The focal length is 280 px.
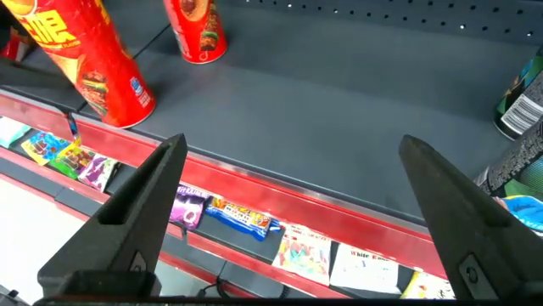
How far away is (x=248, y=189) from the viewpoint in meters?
0.283

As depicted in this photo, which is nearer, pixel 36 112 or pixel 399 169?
pixel 399 169

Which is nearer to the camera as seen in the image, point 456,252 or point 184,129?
point 456,252

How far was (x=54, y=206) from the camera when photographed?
1292 millimetres

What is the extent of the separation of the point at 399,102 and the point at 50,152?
97.3 centimetres

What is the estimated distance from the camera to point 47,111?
0.377 meters

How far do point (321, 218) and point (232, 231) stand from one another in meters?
0.449

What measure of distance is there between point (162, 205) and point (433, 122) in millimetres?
297

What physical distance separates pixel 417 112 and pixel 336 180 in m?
0.129

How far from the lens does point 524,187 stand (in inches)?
6.91

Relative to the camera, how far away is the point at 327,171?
0.274 metres

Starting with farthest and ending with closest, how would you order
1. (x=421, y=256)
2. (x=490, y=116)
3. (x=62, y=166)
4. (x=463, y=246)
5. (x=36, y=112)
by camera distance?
(x=62, y=166), (x=36, y=112), (x=490, y=116), (x=421, y=256), (x=463, y=246)

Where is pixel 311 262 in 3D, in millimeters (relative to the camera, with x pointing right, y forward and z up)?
(89, 611, -235)

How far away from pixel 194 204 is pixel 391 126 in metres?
0.546

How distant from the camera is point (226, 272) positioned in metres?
1.005

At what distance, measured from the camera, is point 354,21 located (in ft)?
1.389

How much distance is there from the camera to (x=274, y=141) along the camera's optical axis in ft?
0.992

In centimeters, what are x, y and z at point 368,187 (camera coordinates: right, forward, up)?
(9.1, 26.0, -3.1)

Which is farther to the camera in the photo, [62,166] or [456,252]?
[62,166]

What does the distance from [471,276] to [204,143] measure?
0.267 meters

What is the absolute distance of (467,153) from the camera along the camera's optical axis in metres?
0.274

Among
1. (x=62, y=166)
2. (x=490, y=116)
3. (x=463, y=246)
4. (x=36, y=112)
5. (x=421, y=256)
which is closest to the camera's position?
(x=463, y=246)

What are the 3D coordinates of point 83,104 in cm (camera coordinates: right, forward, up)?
(-24.7, 36.9, 6.5)
